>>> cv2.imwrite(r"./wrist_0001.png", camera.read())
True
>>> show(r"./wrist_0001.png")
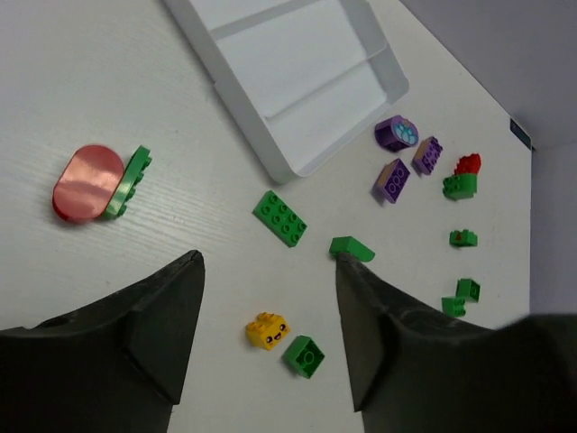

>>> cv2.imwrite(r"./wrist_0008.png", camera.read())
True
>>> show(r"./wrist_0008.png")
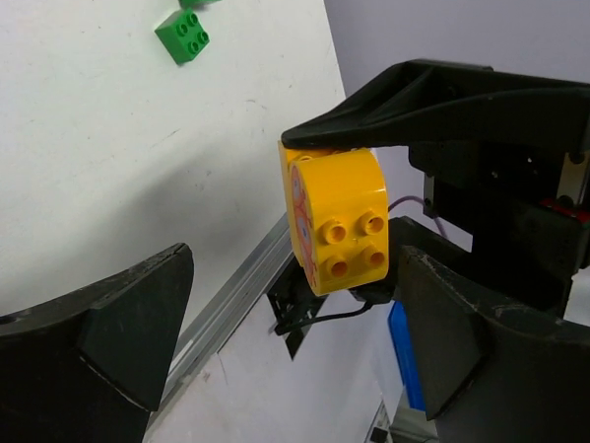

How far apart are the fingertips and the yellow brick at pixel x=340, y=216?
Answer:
2.3 cm.
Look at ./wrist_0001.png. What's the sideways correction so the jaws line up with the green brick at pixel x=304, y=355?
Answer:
2.9 cm right.
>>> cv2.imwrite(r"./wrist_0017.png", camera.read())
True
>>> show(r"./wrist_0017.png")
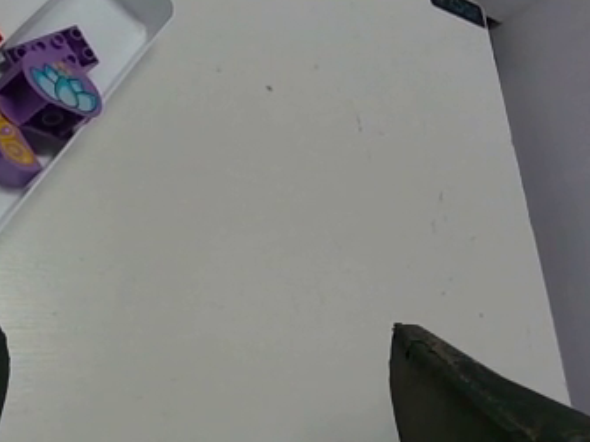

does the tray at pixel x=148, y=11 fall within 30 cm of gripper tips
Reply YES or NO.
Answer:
NO.
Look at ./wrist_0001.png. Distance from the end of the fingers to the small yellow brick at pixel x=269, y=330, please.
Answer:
22.1 cm.
